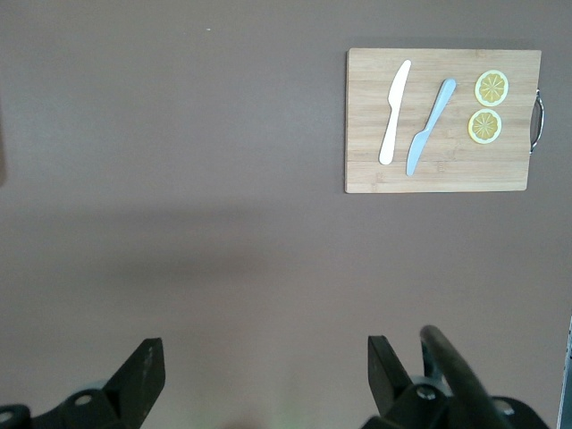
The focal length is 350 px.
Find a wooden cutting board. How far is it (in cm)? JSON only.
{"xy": [442, 121], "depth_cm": 58.3}
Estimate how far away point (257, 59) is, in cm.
56.5
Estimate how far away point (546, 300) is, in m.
0.66
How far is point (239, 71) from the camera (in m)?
0.57
